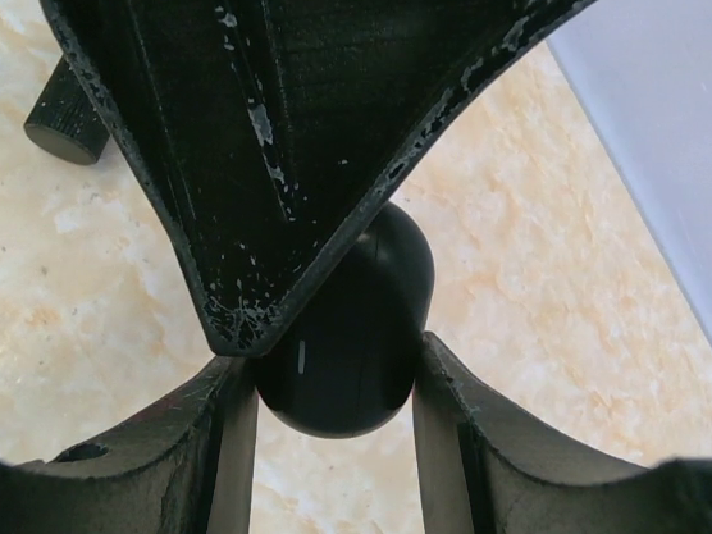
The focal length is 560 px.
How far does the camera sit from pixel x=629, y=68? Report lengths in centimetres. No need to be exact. 52 centimetres
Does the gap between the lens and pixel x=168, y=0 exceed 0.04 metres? Yep
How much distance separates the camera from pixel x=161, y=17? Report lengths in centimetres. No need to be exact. 8 centimetres
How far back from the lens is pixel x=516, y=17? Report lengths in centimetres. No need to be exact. 7 centimetres
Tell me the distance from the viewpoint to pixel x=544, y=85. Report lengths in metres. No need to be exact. 0.52 metres
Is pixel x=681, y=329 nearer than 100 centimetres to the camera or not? Yep
